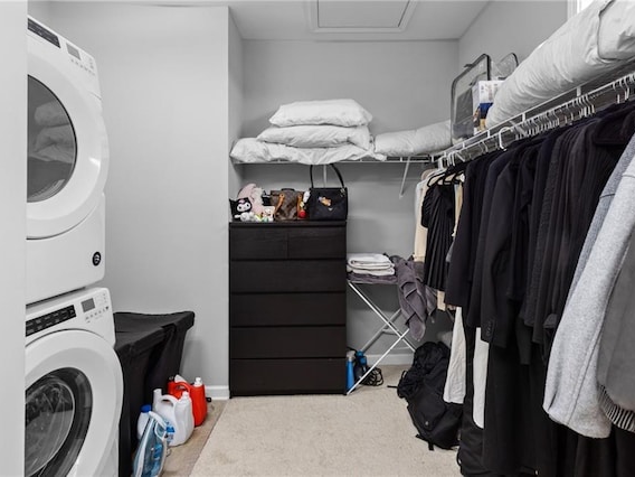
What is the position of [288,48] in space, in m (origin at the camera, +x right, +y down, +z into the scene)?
(-0.22, -1.51, 3.30)

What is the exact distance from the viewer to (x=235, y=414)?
2.51 metres

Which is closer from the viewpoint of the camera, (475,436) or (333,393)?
(475,436)

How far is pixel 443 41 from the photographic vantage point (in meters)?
3.30

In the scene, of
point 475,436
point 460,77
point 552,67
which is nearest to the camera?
point 552,67

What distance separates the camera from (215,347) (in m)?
2.79

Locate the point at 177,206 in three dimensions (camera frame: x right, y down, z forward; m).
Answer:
(-0.94, -0.21, 2.80)

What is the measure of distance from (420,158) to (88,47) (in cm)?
241

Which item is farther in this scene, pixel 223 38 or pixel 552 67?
pixel 223 38

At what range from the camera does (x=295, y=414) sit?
2483 millimetres

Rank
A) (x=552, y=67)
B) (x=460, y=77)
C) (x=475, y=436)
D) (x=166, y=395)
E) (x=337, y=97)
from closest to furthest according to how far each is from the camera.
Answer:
(x=552, y=67), (x=475, y=436), (x=166, y=395), (x=460, y=77), (x=337, y=97)

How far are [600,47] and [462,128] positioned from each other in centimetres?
127

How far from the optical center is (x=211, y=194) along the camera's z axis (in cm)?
279

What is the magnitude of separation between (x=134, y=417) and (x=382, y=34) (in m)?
3.05

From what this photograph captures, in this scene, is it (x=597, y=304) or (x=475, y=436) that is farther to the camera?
(x=475, y=436)

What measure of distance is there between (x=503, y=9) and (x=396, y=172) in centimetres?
129

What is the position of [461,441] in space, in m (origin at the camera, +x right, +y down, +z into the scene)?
(0.66, 0.93, 1.87)

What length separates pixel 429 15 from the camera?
290cm

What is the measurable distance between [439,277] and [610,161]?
1.15 meters

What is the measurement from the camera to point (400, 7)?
9.23 ft

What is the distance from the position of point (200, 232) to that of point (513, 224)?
6.81ft

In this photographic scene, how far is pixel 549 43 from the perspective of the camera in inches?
53.2

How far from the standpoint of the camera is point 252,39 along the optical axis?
3.28 m
